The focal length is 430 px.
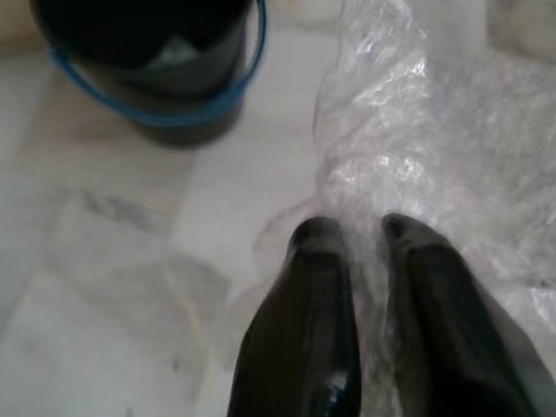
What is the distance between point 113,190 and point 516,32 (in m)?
0.861

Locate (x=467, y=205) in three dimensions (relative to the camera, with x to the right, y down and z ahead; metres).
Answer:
(0.051, -0.001, 0.114)

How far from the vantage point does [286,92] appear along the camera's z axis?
2.765 ft

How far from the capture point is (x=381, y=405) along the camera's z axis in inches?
3.15

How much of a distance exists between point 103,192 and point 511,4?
90.8 centimetres

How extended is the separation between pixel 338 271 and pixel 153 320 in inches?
27.51

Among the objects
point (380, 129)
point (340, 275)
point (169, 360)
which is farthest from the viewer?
point (169, 360)

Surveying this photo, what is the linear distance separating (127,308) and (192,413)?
0.196 m

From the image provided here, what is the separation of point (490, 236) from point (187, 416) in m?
0.680

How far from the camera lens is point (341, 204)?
10.0 centimetres

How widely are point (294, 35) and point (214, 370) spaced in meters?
0.642

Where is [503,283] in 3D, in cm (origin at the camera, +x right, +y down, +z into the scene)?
(5.3, 1.8, 9.9)

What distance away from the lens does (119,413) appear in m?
0.676

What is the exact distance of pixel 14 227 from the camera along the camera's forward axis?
0.794 m

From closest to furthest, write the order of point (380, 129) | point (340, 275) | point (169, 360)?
point (340, 275), point (380, 129), point (169, 360)

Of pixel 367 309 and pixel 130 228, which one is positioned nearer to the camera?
pixel 367 309

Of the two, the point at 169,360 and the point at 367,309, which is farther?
the point at 169,360

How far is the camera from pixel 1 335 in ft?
2.344

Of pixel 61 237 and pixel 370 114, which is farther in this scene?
pixel 61 237

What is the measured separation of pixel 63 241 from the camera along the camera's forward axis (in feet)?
2.537

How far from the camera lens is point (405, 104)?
0.121 metres

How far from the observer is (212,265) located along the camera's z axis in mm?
741

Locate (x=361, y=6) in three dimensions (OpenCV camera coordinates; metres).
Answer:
(0.027, -0.065, 0.135)
